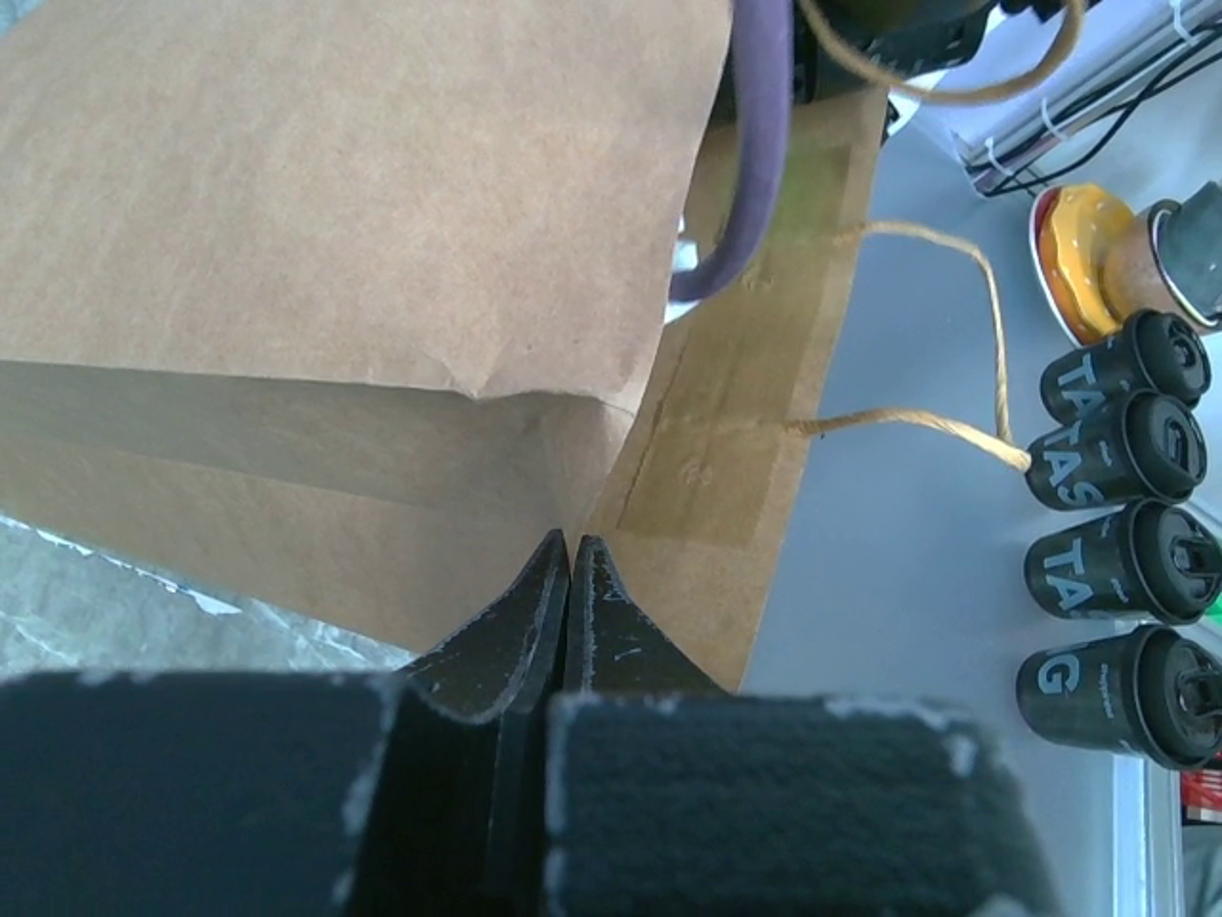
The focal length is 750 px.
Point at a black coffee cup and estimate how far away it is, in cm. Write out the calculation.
Pixel: (1138, 447)
Opposite edges: (1111, 402), (1119, 503)
Size in the image = √((1119 − 1111)² + (503 − 402)²) = 101 px
Actual size ≈ 7.7 cm
Distance from the camera = focal length × actual size ÷ size in the image = 750 × 7.7 ÷ 101 = 57.2 cm
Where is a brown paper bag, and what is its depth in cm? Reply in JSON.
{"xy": [337, 253], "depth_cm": 13.8}
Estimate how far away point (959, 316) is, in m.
0.642
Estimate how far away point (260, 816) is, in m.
0.030
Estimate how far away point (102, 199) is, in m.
0.153
